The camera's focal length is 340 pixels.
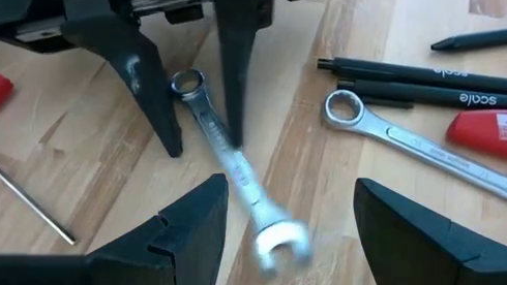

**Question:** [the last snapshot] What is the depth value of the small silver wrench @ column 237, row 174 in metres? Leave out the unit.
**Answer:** 0.179

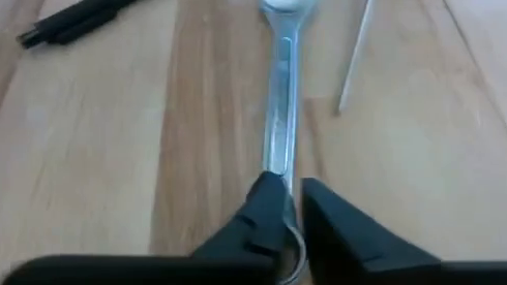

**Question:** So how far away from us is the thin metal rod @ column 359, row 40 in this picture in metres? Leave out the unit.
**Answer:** 0.109

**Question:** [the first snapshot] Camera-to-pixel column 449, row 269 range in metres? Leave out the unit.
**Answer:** 0.060

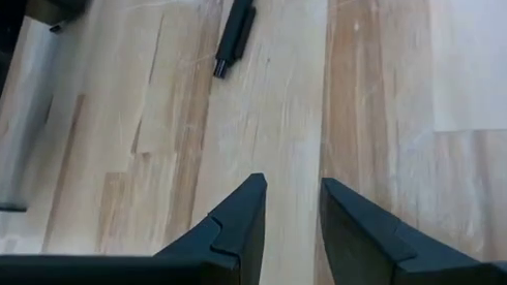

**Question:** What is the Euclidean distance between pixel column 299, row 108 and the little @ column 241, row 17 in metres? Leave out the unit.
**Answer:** 0.066

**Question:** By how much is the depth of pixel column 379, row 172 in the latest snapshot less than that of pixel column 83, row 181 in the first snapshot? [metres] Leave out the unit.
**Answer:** 0.056

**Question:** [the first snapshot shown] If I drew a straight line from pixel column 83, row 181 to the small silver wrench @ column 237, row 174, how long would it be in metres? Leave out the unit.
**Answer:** 0.084

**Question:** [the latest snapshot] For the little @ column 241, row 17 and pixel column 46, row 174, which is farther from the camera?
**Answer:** pixel column 46, row 174

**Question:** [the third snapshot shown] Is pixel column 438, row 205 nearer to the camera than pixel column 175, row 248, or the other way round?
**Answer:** pixel column 175, row 248

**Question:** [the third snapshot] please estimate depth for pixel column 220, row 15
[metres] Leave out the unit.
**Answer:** 0.202

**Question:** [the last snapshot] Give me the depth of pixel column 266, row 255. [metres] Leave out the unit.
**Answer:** 0.147

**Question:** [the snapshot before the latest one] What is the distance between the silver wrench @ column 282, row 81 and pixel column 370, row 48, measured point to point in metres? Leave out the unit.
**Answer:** 0.031

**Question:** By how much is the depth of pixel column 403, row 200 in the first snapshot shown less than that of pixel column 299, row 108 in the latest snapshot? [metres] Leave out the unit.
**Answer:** 0.069

